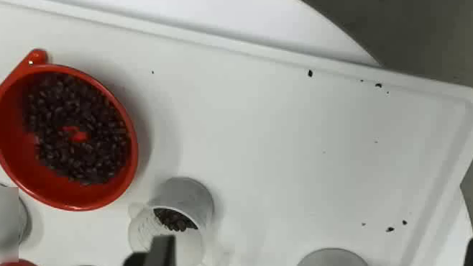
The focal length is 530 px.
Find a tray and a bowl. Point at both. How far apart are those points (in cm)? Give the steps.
Tray: pixel (246, 116), depth ≈ 56.0 cm
Bowl: pixel (46, 187), depth ≈ 60.4 cm
Difference in the image plane ≈ 23.9 cm
Depth difference = 60.4 − 56.0 = 4.4 cm
Distance = √(difference in the image plane² + depth difference²) = √(23.9² + 4.4²) = 24.3 cm
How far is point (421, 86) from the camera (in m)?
0.50
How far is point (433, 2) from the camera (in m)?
1.14
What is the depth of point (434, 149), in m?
0.54
